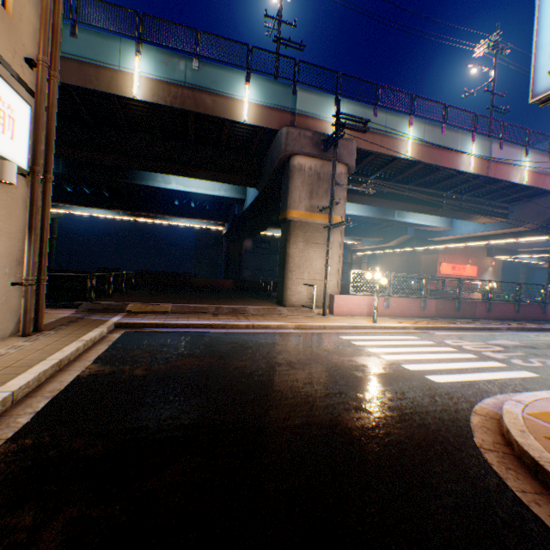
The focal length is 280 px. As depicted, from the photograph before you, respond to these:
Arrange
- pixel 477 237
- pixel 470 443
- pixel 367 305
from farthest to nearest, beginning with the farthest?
pixel 477 237 > pixel 367 305 > pixel 470 443

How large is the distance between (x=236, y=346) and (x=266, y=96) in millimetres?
13012

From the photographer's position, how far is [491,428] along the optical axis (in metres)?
4.00

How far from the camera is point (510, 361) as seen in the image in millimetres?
7844

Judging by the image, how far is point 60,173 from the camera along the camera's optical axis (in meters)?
19.2

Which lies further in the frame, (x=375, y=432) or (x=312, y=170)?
(x=312, y=170)

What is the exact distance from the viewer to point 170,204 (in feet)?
104

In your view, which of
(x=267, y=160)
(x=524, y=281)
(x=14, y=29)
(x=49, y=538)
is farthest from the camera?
(x=524, y=281)

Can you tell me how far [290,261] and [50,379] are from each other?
10788mm

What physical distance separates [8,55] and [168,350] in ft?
23.2

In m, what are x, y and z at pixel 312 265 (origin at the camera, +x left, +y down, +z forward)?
(-1.96, -0.47, 14.40)

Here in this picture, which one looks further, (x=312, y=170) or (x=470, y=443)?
(x=312, y=170)

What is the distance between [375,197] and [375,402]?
18.3m

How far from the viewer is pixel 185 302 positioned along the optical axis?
13.3 metres

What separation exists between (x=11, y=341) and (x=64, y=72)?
12.1m

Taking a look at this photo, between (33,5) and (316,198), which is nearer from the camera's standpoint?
(33,5)

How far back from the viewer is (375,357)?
737 centimetres

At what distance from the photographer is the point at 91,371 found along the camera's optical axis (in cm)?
514

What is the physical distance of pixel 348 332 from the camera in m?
10.5

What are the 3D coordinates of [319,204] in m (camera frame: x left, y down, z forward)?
(-2.31, -3.70, 14.36)

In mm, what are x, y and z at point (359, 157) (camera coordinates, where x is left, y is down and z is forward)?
(-5430, -7525, 17641)

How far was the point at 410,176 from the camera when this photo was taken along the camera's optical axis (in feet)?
64.6

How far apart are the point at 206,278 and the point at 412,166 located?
16.7 m
